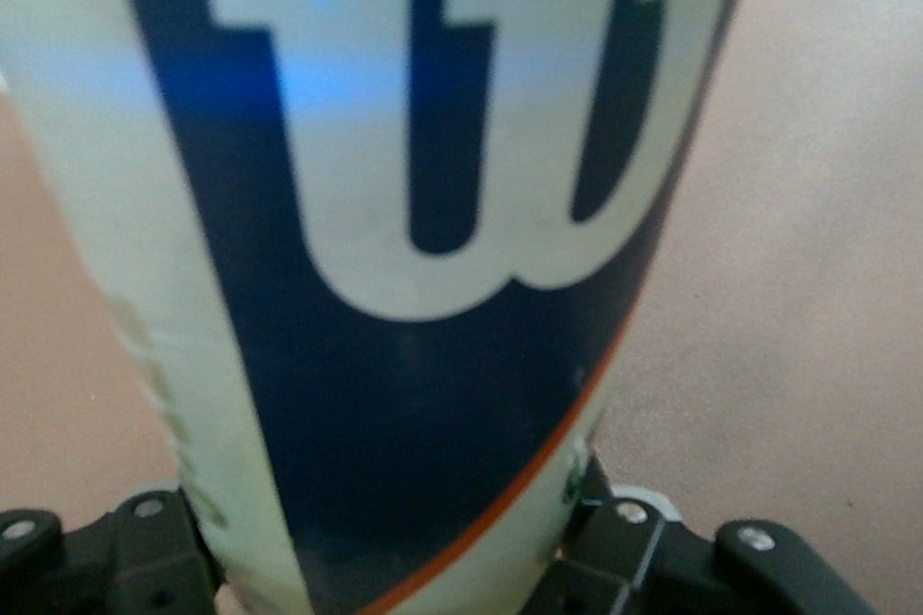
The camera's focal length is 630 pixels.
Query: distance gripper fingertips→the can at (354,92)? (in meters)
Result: About 0.14 meters
